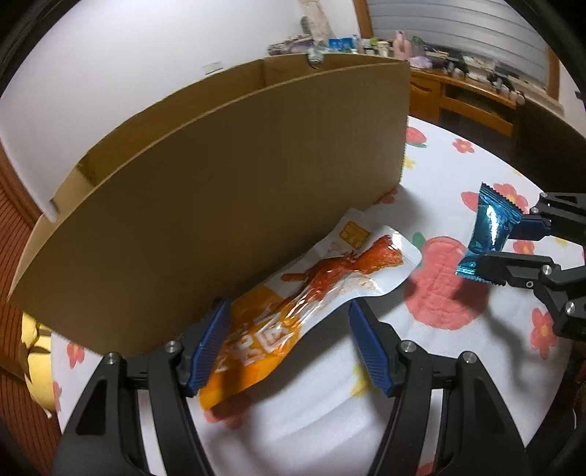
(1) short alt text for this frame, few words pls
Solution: Gripper at orange-and-white packet beside open box
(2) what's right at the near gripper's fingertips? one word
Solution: Packet
(3) Give me the range from the camera to the surface at (x=247, y=108). A rough figure will do.
Solution: 8cm
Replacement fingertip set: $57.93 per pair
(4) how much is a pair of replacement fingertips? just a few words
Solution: $57.93 per pair
(5) What's the depth of the surface at (x=250, y=346) in this frame? A rough figure will do.
Solution: 12cm
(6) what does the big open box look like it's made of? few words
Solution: Brown cardboard
(7) Of the two, the surface at (x=340, y=59) and the open cardboard box at (x=227, y=176), which one is farther back?
Solution: The surface at (x=340, y=59)
(8) Out of the surface at (x=427, y=241) and the surface at (x=326, y=405), which one is the farther away?
Solution: The surface at (x=427, y=241)
